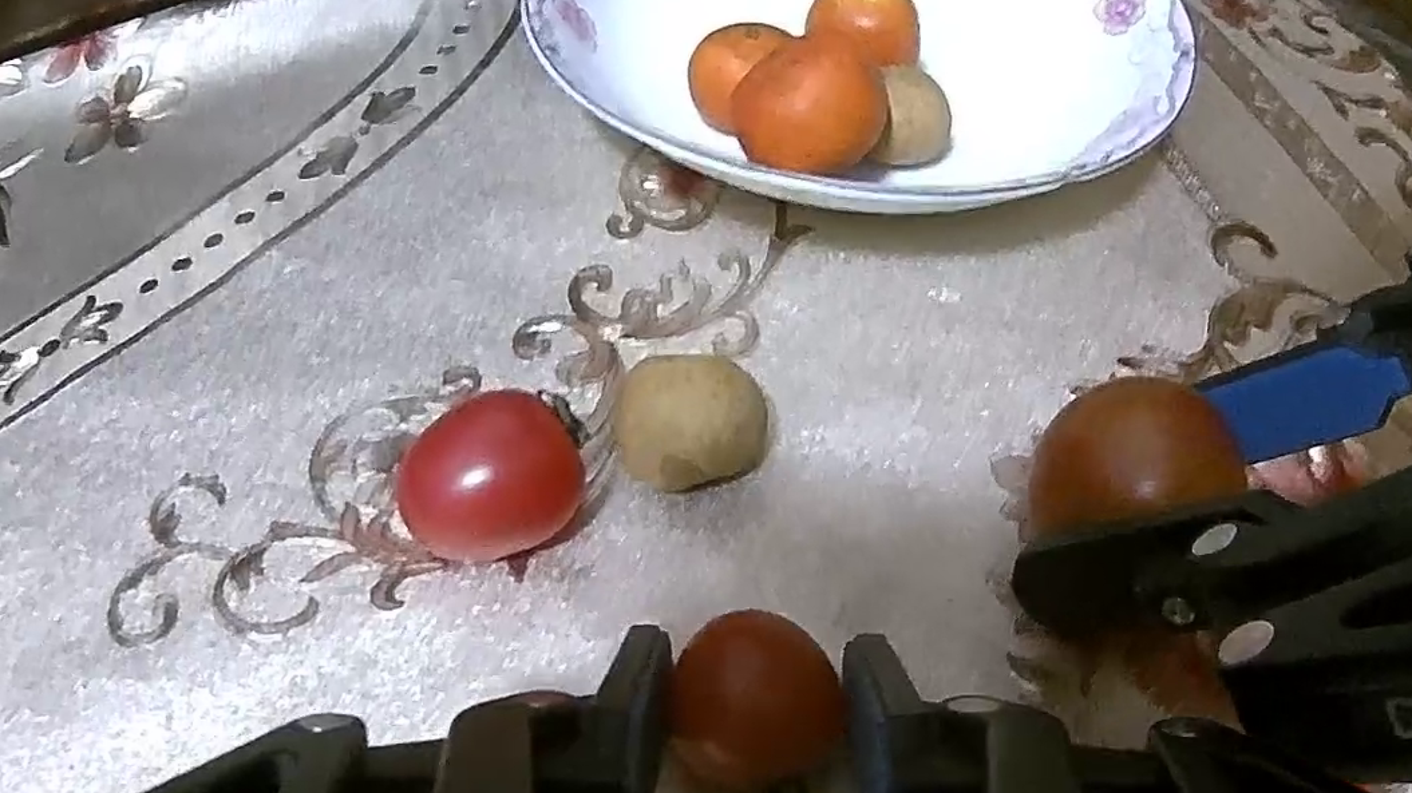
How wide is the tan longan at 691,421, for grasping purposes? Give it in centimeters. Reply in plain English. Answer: About 2.9 cm.
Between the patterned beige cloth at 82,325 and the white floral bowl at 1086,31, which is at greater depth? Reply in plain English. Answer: The white floral bowl lies farther out.
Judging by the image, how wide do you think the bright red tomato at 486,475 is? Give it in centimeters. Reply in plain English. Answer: It's about 3.4 cm across.
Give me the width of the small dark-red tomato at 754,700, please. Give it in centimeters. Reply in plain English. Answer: Somewhere near 2.7 cm.
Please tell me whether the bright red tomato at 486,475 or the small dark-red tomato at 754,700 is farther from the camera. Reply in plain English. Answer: The bright red tomato.
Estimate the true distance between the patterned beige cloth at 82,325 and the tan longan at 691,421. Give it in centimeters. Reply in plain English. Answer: About 16.2 cm.
